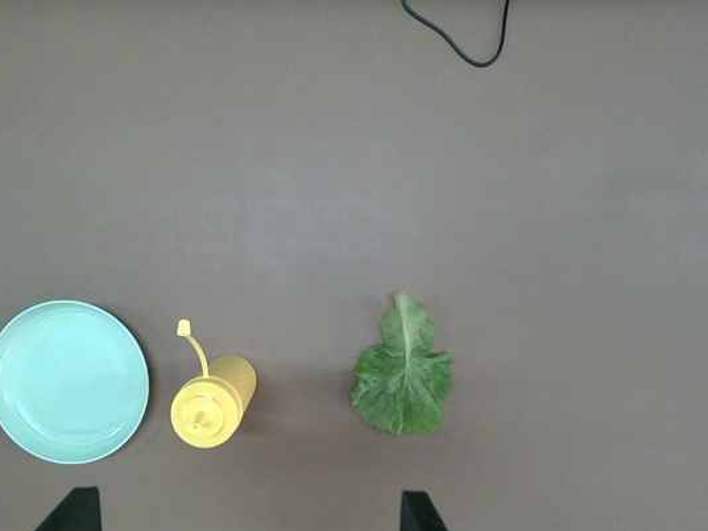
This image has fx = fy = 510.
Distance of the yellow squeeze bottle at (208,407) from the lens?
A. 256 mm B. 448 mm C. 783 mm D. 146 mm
B.
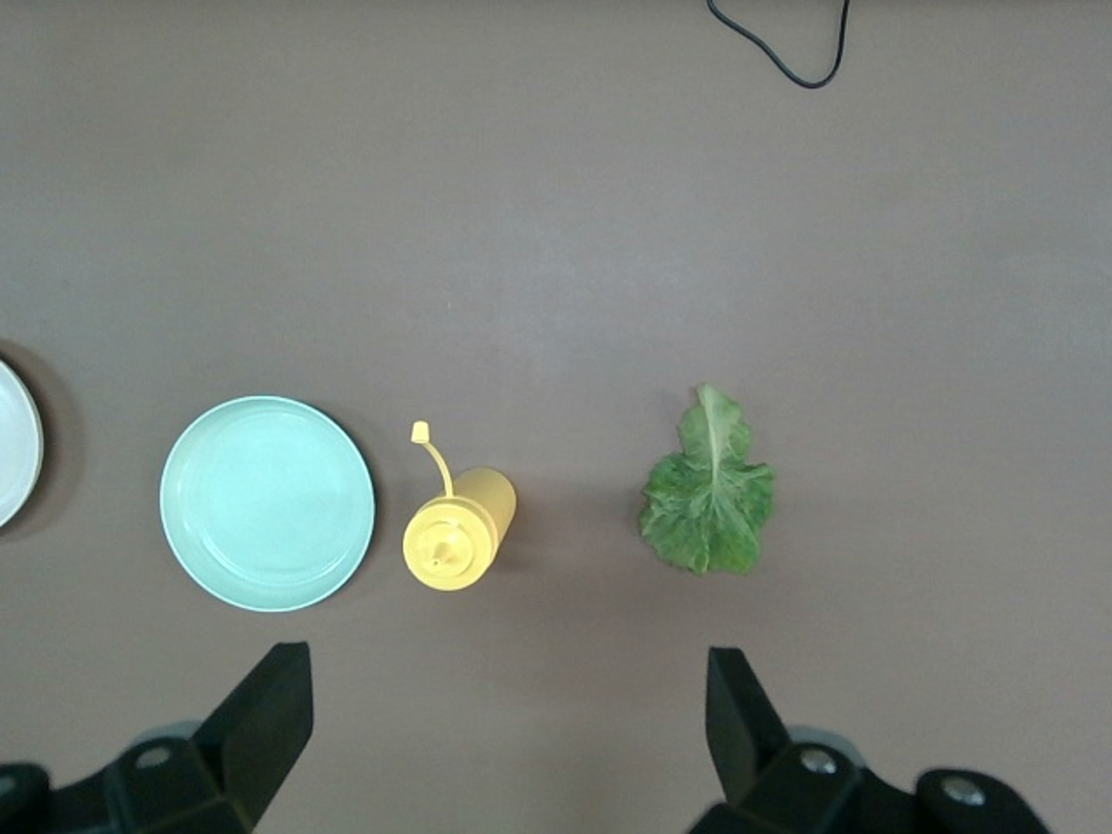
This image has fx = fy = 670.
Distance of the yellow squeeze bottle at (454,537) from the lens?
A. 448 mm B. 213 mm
A.
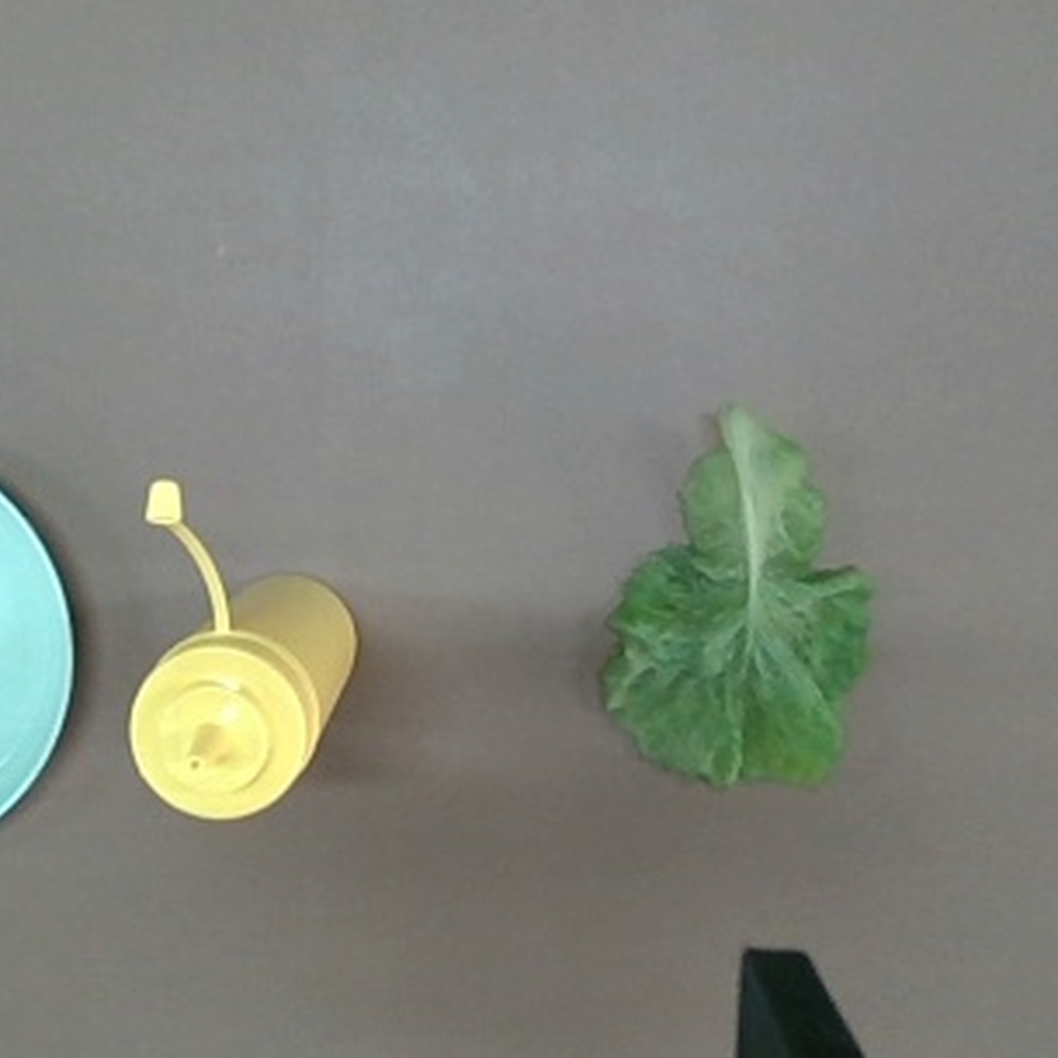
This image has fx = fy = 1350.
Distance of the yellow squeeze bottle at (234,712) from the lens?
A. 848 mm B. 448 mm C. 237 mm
B.
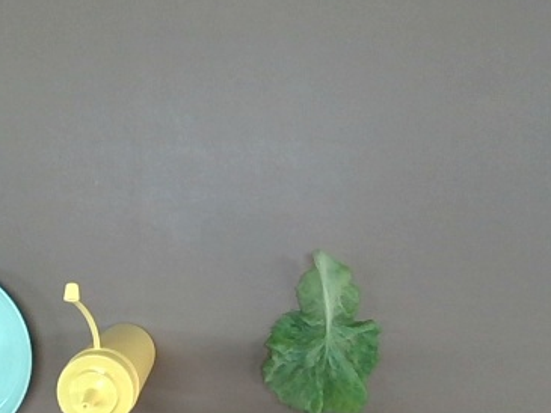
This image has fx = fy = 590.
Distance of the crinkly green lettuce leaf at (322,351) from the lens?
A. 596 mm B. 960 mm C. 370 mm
A.
